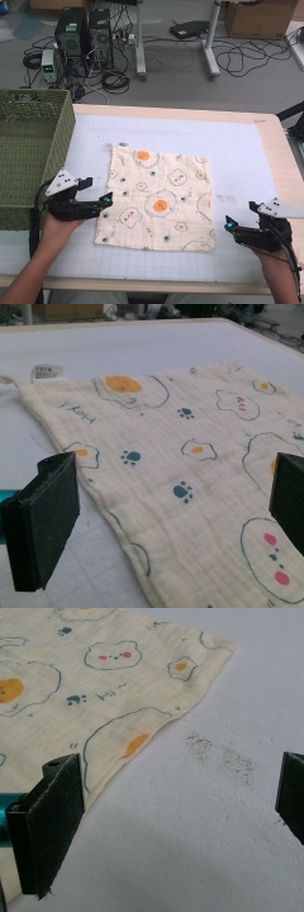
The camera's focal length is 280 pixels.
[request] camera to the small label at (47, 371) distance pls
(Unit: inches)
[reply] About 10.8 inches.
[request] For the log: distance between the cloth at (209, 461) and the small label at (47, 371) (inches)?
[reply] About 7.2 inches.
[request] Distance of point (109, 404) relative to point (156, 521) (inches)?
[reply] About 5.1 inches.
